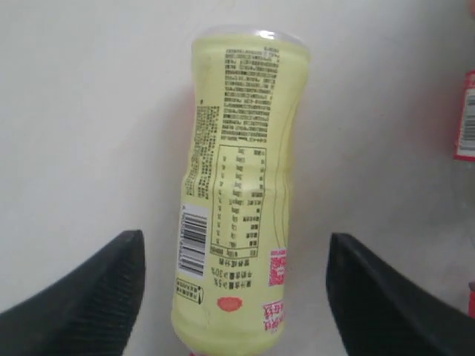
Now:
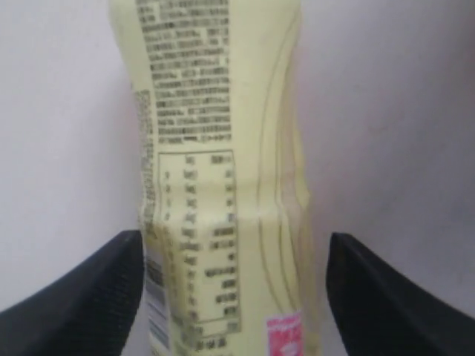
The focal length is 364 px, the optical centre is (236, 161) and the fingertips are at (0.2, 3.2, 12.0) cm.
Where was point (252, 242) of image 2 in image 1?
[270, 204]
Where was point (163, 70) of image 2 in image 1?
[233, 96]
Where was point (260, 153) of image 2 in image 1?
[278, 152]
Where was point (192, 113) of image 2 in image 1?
[246, 124]
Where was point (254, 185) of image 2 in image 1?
[275, 170]
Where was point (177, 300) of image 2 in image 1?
[218, 237]
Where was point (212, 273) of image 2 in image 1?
[246, 219]
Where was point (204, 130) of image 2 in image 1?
[251, 135]
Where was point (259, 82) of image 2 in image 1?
[284, 112]
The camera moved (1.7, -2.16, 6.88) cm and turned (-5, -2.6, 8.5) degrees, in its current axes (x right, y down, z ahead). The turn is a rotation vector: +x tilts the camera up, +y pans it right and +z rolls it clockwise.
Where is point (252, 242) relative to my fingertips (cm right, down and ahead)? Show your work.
In image 1: (270, 204)
Lens distortion: small
Corrected for the turn = (270, 204) rotated by (5, 2.6, -8.5) degrees = (290, 166)
Shift in y = 166 − 242 = -76 px
Pixels from centre = 166 − 161 = 5 px
Depth = (focal length × move down − pixels from centre × move ahead) / shift = (364 × (-2.16) − 5 × 6.88) / (-76) = (-786.24 − 34.4) / (-76) = -820.64 / (-76) = 10.8 cm
Right of the camera = (x − centre x) × depth / focal length = (252 − 236) × 10.8 / 364 = 0.5 cm
Down from the camera = (y − centre y) × depth / focal length = (242 − 161) × 10.8 / 364 = 2.4 cm
From the fingertips = (right, down, depth) − fingertips = (0.5, 2.4, 10.8) − (0.2, 3.2, 12.0) = (0.3, -0.8, -1.2) cm
Would closing now pinch that exact spot? maybe
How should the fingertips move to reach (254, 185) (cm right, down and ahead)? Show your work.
In image 1: (275, 170)
Lens distortion: small
Corrected for the turn = (275, 170) rotated by (5, 2.6, -8.5) degrees = (290, 131)
Shift in y = 131 − 185 = -54 px
Pixels from centre = 131 − 161 = -30 px
Depth = (focal length × move down − pixels from centre × move ahead) / shift = (364 × (-2.16) − (-30) × 6.88) / (-54) = (-786.24 − (-206.4)) / (-54) = -579.84 / (-54) = 10.7 cm
Right of the camera = (x − centre x) × depth / focal length = (254 − 236) × 10.7 / 364 = 0.5 cm
Down from the camera = (y − centre y) × depth / focal length = (185 − 161) × 10.7 / 364 = 0.7 cm
From the fingertips = (right, down, depth) − fingertips = (0.5, 0.7, 10.7) − (0.2, 3.2, 12.0) = (0.3, -2.5, -1.3) cm
Would closing now pinch that exact spot? no
